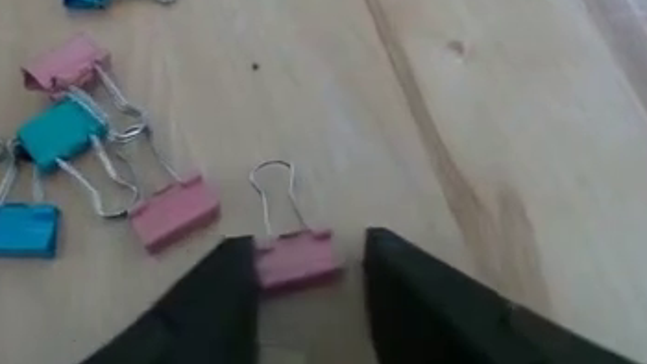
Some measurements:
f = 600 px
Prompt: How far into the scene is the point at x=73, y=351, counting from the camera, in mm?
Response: Estimated at 102 millimetres.

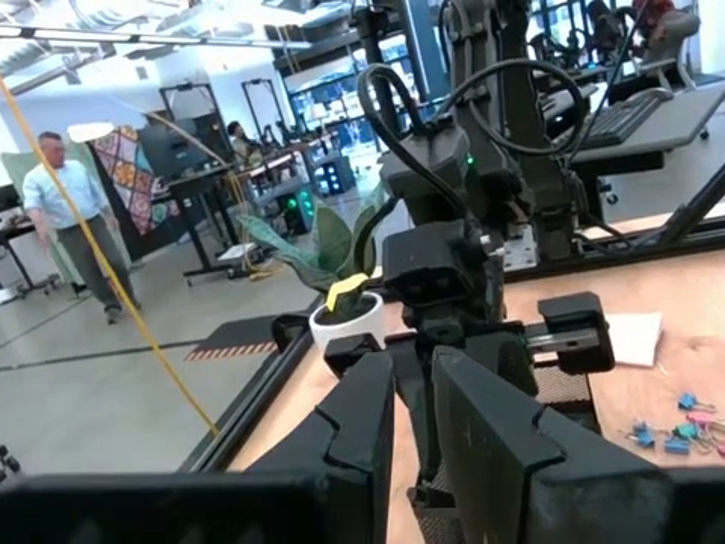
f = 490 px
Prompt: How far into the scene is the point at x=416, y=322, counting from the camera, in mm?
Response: Estimated at 318 millimetres.

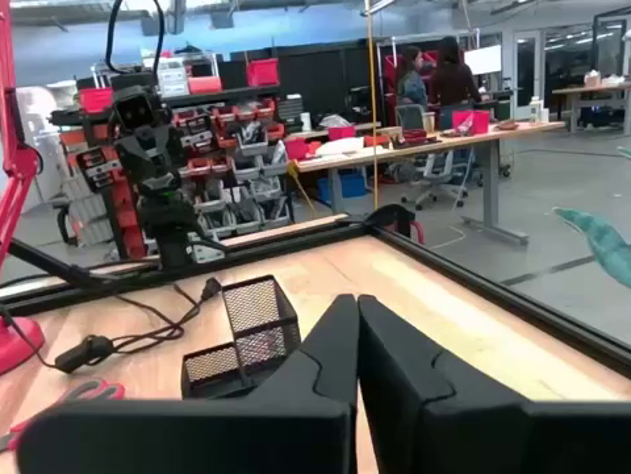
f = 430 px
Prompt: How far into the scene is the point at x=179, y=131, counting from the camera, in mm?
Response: Estimated at 589 millimetres.

